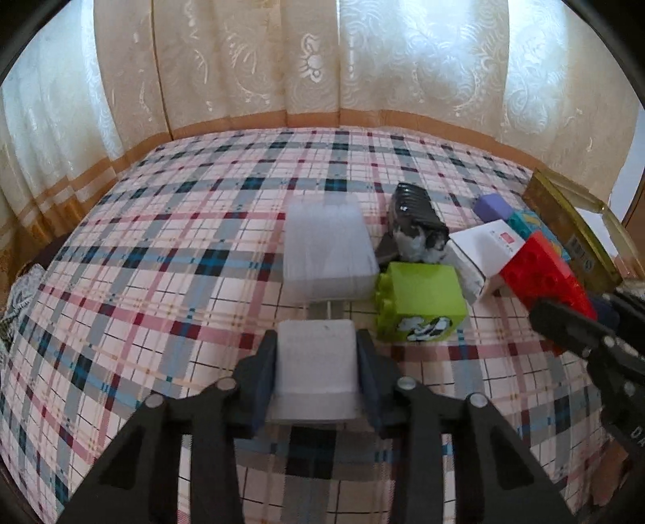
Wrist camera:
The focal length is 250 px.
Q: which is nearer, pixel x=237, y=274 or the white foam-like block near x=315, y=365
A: The white foam-like block near x=315, y=365.
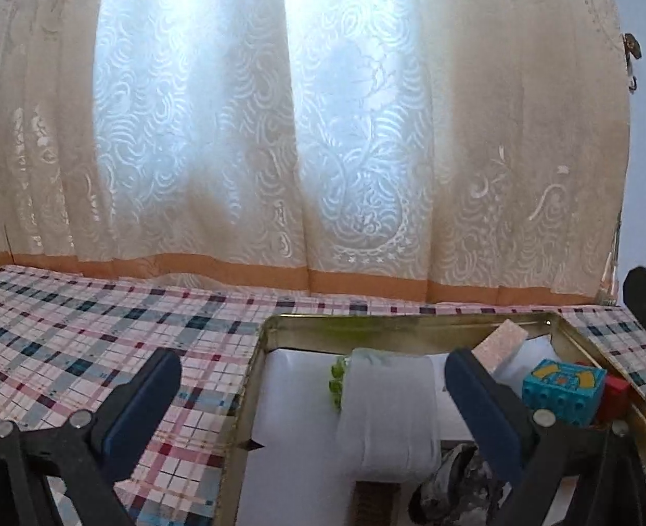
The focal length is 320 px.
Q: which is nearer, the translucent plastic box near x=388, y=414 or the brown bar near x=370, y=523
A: The brown bar.
